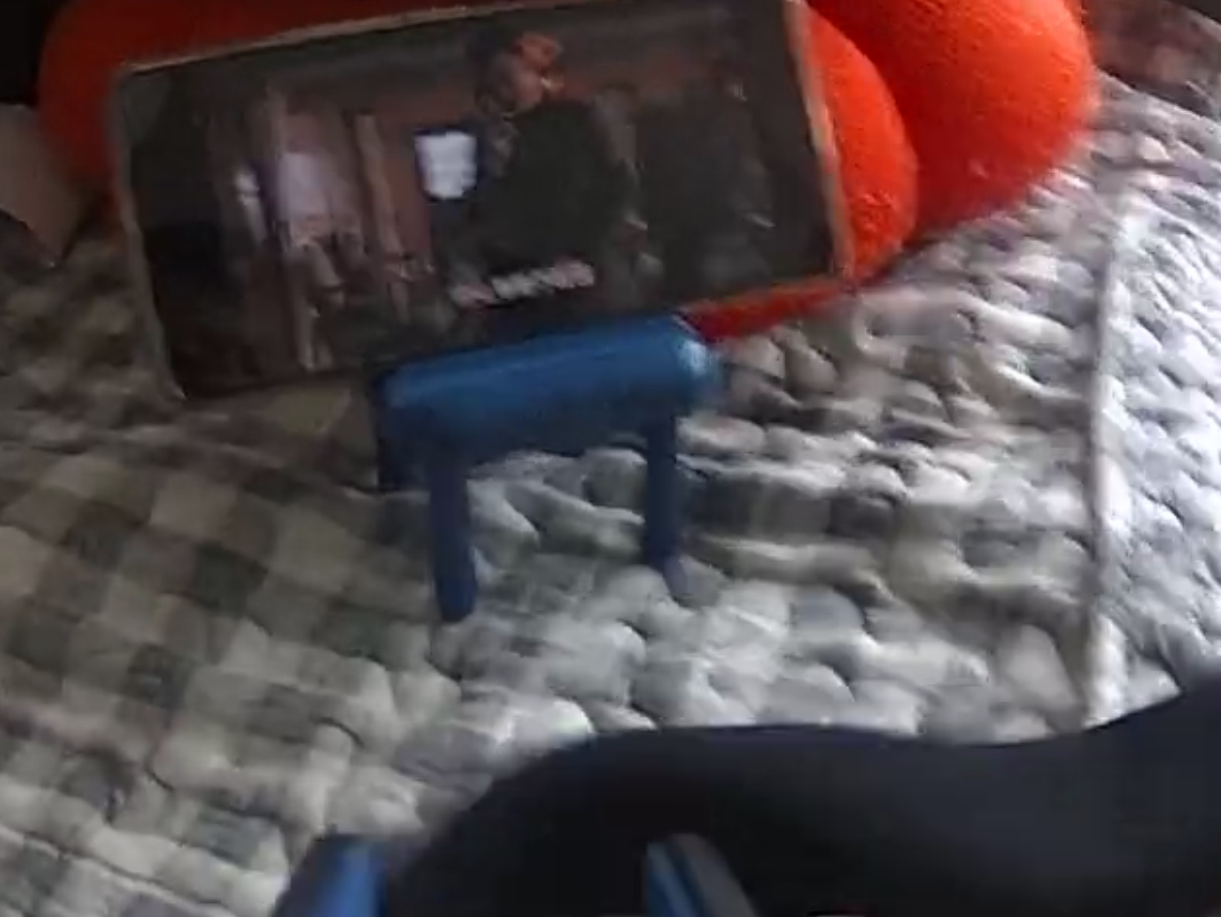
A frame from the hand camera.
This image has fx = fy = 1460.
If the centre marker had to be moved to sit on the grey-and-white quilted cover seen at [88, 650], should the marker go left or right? left
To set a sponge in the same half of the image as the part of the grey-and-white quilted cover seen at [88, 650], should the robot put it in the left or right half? left
